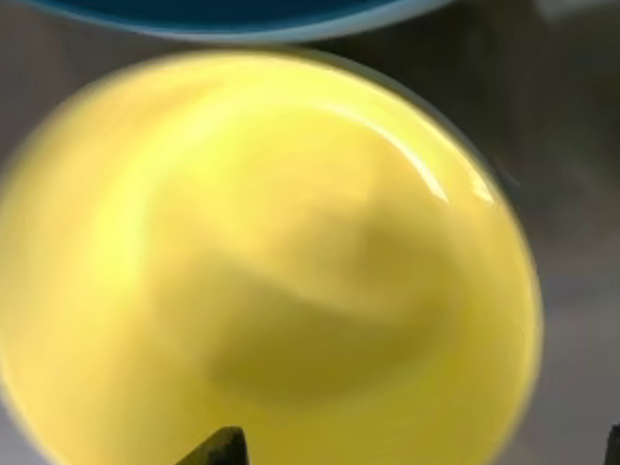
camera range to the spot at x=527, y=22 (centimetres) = 18.8
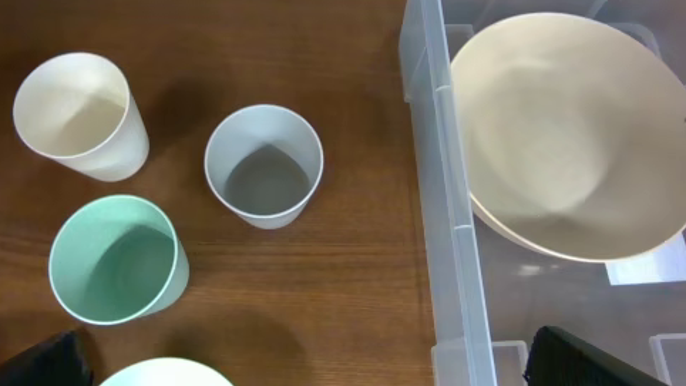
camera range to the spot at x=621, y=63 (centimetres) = 38.4
